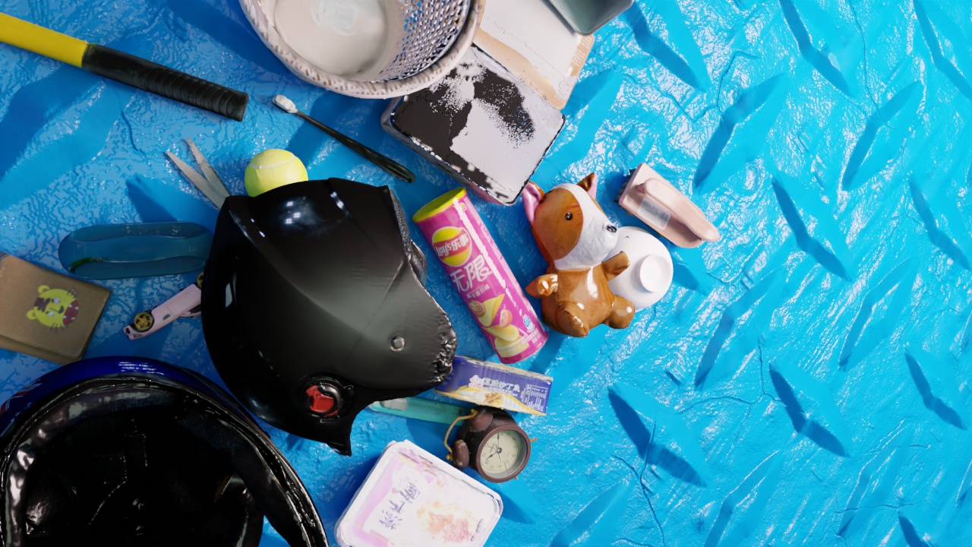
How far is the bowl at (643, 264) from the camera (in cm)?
91.5
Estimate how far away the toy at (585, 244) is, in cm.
85.0
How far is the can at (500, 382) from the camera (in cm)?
84.5
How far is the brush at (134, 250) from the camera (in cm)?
69.1
